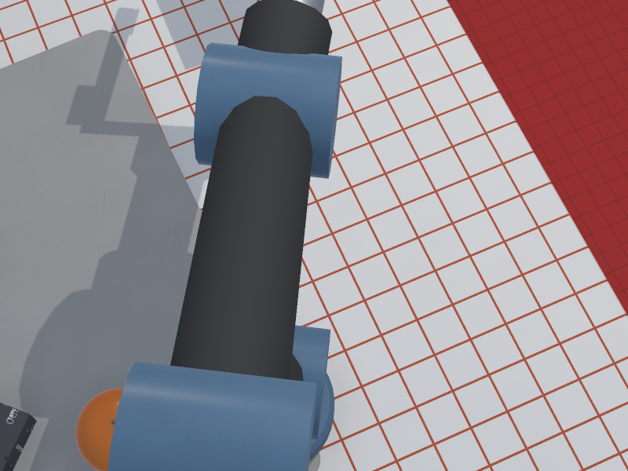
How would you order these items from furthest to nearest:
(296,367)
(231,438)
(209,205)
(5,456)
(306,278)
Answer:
1. (306,278)
2. (5,456)
3. (296,367)
4. (209,205)
5. (231,438)

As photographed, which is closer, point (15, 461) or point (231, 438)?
point (231, 438)

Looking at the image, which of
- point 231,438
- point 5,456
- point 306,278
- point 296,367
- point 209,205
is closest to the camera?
point 231,438

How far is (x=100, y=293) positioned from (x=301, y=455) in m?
0.498

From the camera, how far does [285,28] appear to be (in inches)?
29.08

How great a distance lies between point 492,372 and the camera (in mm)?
940

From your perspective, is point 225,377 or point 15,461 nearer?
point 225,377

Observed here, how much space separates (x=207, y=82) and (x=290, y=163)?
8.7 cm

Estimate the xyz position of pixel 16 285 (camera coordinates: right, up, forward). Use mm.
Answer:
(-260, -44, 965)

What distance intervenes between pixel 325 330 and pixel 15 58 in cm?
44.8

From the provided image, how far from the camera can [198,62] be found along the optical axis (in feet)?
3.448

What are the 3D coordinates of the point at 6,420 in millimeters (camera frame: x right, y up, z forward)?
(-249, -150, 893)

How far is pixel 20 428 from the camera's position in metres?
0.891

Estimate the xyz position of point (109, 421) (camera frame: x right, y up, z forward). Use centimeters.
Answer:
(-15.8, -14.4, 85.5)

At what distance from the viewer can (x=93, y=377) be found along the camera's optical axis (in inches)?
36.79

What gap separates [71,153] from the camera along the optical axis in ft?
3.322

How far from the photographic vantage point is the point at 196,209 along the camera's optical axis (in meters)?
0.992

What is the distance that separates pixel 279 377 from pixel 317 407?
0.228m

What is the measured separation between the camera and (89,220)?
98.8cm

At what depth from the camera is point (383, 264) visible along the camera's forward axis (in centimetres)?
97.6

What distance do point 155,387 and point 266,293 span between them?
0.304 ft

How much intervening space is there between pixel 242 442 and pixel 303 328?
31.1cm

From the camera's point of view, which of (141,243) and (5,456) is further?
(141,243)
